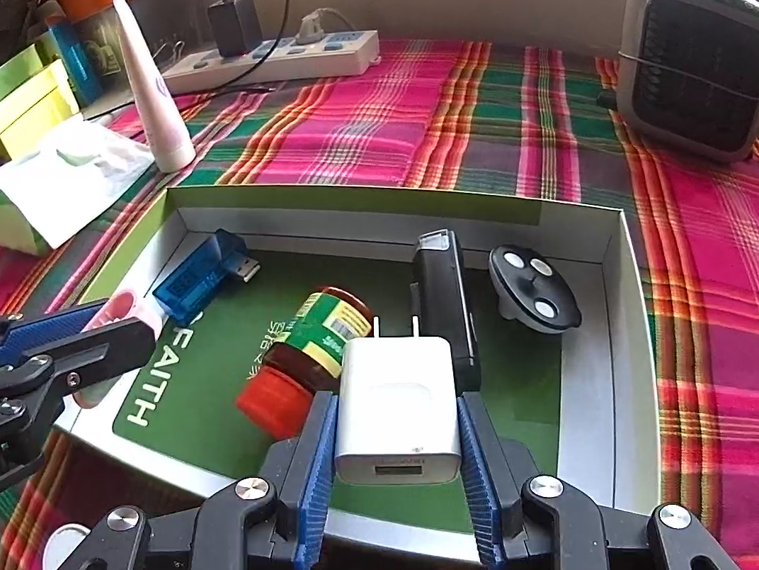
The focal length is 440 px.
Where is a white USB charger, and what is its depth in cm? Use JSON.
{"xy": [398, 412], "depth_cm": 11.1}
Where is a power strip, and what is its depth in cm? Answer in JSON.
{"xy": [283, 57], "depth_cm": 38.0}
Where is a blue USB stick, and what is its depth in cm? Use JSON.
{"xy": [202, 273], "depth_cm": 20.2}
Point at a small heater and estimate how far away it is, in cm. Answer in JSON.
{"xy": [697, 60], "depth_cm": 20.9}
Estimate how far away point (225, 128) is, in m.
0.336
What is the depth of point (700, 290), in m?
0.184
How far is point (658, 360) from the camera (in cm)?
16.4
